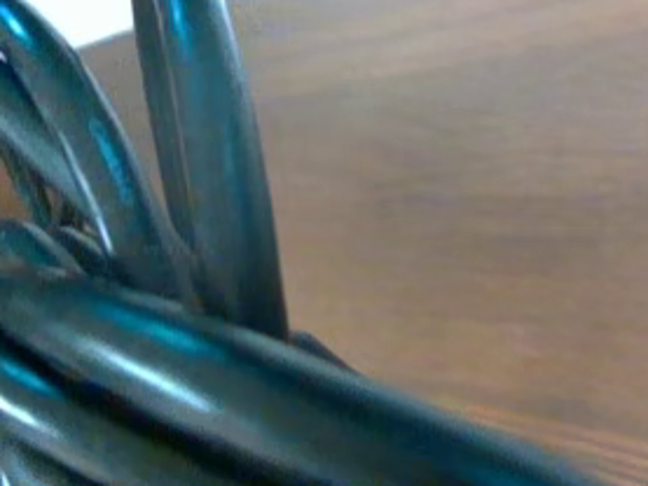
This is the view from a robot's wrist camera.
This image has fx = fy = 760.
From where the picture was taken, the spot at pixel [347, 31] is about 624 mm away.
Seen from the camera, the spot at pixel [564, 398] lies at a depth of 386 mm.
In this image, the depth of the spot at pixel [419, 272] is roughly 470 mm.
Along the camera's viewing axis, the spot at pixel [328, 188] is 552 mm out.
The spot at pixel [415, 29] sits 577 mm from the camera.
